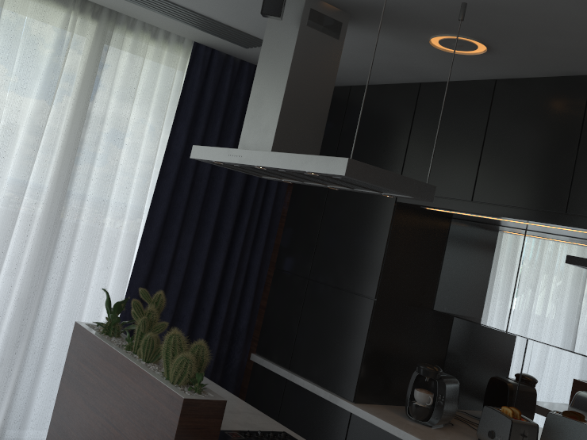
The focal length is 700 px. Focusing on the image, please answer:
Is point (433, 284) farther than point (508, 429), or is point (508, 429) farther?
point (433, 284)

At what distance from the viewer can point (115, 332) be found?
10.0ft

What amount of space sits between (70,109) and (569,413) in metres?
3.05

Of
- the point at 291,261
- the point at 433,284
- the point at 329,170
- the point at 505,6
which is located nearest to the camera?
the point at 329,170

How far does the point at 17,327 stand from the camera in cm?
375

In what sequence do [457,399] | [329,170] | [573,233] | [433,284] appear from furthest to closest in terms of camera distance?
[433,284] > [457,399] > [573,233] > [329,170]

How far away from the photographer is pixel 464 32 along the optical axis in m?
2.93

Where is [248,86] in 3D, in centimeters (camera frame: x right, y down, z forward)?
(-28, -84, 436)

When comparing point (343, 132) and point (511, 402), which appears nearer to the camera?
point (511, 402)

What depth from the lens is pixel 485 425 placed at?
3644mm

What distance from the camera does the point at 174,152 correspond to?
4120 millimetres

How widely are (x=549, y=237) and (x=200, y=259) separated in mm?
1983

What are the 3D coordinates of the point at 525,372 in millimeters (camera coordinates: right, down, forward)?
(1227, 800, 3898)

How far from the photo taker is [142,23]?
3.93 meters

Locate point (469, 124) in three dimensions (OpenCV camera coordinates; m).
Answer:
(0.90, -0.49, 3.60)

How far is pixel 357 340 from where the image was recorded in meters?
3.94

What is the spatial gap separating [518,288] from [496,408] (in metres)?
0.61

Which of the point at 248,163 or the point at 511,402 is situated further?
the point at 511,402

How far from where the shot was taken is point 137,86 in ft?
13.0

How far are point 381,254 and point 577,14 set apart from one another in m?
1.78

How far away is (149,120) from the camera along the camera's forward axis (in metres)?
4.09

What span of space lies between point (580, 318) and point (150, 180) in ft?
7.81

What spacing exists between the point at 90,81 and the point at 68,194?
64 centimetres
